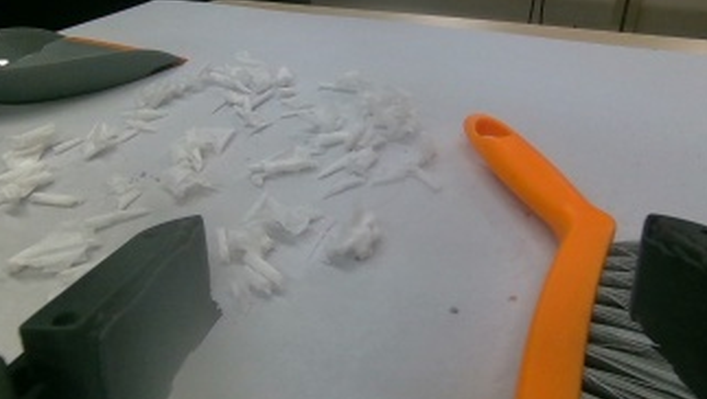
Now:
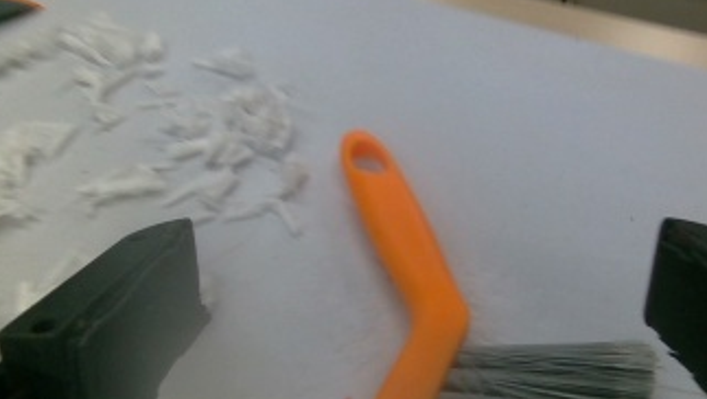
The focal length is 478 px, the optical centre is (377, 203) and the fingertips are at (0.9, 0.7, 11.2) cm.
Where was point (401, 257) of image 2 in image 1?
[538, 195]
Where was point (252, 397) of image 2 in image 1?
[429, 298]
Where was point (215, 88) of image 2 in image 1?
[341, 100]
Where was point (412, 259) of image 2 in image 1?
[548, 196]
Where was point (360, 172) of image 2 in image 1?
[487, 138]
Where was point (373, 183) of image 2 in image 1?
[500, 144]
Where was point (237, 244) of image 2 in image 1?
[388, 199]
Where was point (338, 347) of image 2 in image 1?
[494, 263]
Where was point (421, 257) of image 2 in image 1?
[556, 194]
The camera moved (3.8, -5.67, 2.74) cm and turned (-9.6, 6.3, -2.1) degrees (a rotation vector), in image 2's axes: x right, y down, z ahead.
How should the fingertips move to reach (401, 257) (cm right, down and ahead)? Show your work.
Same point in image 1: (538, 195)
Lens distortion: small
With the camera's turn undone = (538, 195) rotated by (9.6, -6.3, 2.1) degrees = (485, 120)
Shift in y = 120 − 257 = -137 px
Pixels from centre = 120 − 203 = -83 px
Depth = (focal length × move down − pixels from centre × move ahead) ÷ shift = (478 × (-5.67) − (-83) × 2.74) ÷ (-137) = (-2710.26 − (-227.42)) ÷ (-137) = -2482.84 ÷ (-137) = 18.1 cm
Right of the camera = (x − centre x) × depth ÷ focal length = (401 − 377) × 18.1 ÷ 478 = 0.9 cm
Down from the camera = (y − centre y) × depth ÷ focal length = (257 − 203) × 18.1 ÷ 478 = 2.0 cm
Offset = (right, down, depth) − fingertips = (0.9, 2.0, 18.1) − (0.9, 0.7, 11.2) = (0.0, 1.3, 6.9) cm
Between the fingers? no
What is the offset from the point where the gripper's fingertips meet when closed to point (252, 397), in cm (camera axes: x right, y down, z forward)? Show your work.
Same point in image 1: (429, 298)
Lens distortion: small
With the camera's turn undone = (429, 298) rotated by (9.6, -6.3, 2.1) degrees = (374, 217)
Shift in y = 217 − 397 = -180 px
Pixels from centre = 217 − 203 = 14 px
Depth = (focal length × move down − pixels from centre × move ahead) ÷ shift = (478 × (-5.67) − 14 × 2.74) ÷ (-180) = (-2710.26 − 38.36) ÷ (-180) = -2748.62 ÷ (-180) = 15.3 cm
Right of the camera = (x − centre x) × depth ÷ focal length = (252 − 377) × 15.3 ÷ 478 = -4.0 cm
Down from the camera = (y − centre y) × depth ÷ focal length = (397 − 203) × 15.3 ÷ 478 = 6.2 cm
Offset = (right, down, depth) − fingertips = (-4.0, 6.2, 15.3) − (0.9, 0.7, 11.2) = (-4.9, 5.5, 4.1) cm
Between the fingers? no
